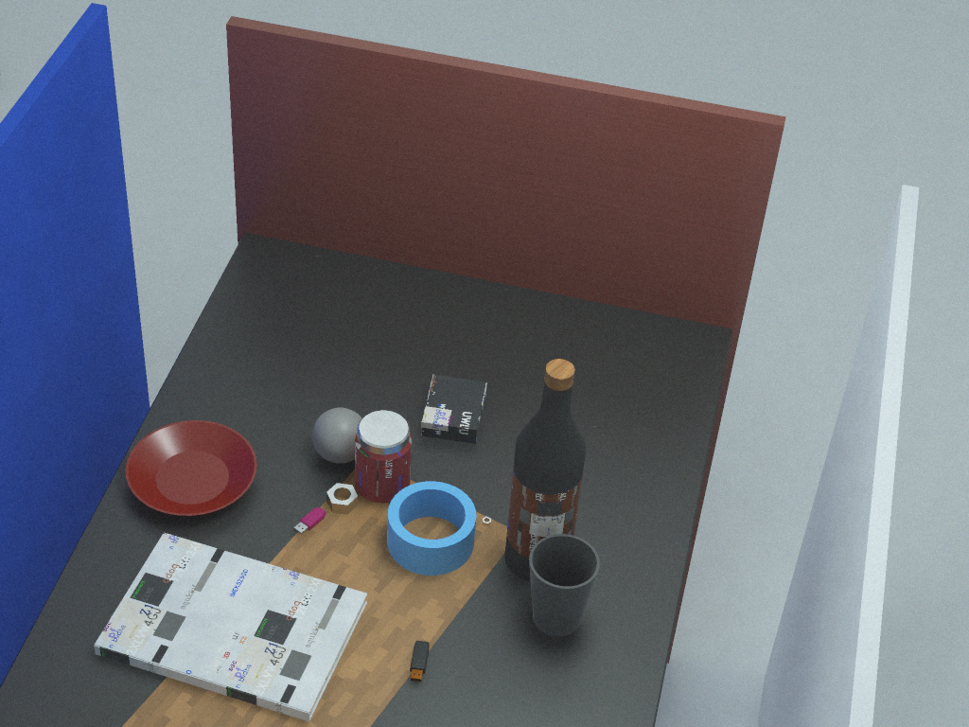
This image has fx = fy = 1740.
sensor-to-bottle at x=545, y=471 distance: 184 cm
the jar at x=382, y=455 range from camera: 199 cm
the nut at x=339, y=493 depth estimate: 204 cm
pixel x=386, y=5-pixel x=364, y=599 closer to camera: pixel x=364, y=599
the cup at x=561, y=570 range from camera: 193 cm
